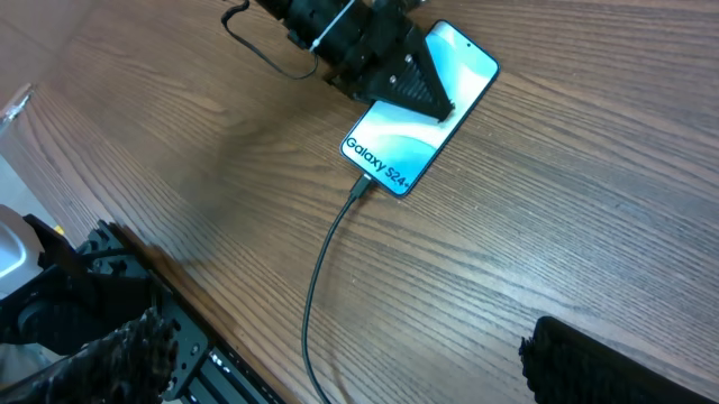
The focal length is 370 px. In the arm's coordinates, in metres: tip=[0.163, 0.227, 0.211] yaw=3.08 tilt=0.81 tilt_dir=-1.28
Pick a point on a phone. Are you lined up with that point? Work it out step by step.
Phone: at (396, 140)
Going straight down, the gripper lands at: (450, 326)
Offset right in the image ≈ -0.036 m
Offset up in the image ≈ 0.163 m
Image right, in the arm's axes = (cos(yaw), sin(yaw)) = (cos(3.08), sin(3.08)) = (-0.998, 0.062)
Image up, in the arm's axes = (-sin(yaw), cos(yaw)) = (-0.062, -0.998)
Move = offset right · image right + offset up · image up = -0.036 · (-0.998, 0.062) + 0.163 · (-0.062, -0.998) = (0.026, -0.165) m
Target = tip + move = (0.163, 0.227) + (0.026, -0.165) = (0.189, 0.062) m
Distance to move = √(0.026² + (-0.165)²) = 0.167 m
Lined up (within 0.02 m)? 0.167 ≥ 0.02, so no
